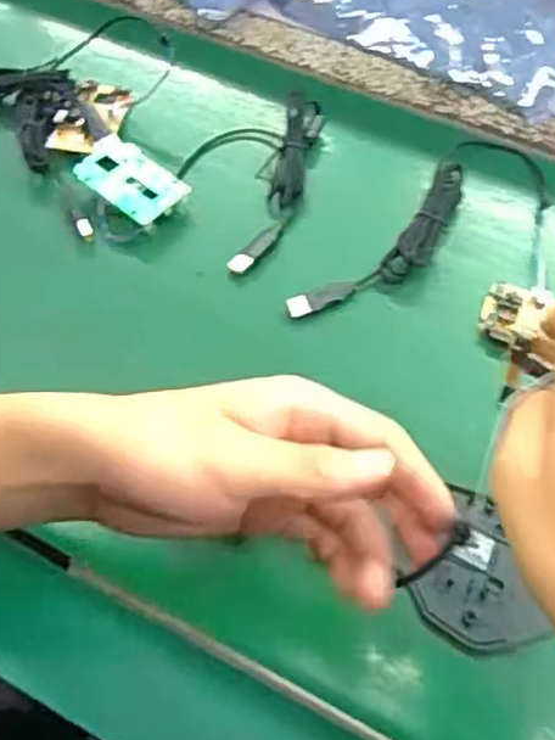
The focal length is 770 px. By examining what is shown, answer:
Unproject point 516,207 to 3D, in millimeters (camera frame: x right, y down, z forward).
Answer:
(179, -122, 548)

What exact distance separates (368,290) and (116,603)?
0.775ft

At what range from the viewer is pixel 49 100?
0.604m

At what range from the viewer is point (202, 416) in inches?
12.70

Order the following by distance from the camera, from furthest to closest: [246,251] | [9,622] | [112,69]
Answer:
[112,69]
[246,251]
[9,622]

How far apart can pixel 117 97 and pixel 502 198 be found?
0.320 meters

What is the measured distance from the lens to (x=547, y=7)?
0.629 meters

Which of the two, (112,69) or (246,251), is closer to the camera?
(246,251)

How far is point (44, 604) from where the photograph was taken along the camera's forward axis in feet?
1.432

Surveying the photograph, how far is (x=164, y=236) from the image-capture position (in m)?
0.557

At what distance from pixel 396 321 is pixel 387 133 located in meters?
0.178

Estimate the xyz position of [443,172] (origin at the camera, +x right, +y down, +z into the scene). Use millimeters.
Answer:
(126, -150, 555)

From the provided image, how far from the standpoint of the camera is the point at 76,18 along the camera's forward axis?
0.711 meters

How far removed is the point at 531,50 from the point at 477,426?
334 mm

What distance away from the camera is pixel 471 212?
54.4 cm

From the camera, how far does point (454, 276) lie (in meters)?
0.525

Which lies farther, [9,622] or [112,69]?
[112,69]

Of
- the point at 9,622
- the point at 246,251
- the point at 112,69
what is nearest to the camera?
the point at 9,622

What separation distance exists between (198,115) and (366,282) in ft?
0.689

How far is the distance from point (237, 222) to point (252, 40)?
0.700 feet

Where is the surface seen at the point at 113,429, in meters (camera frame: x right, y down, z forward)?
(-0.064, 0.019, 0.328)

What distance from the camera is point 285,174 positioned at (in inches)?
22.42
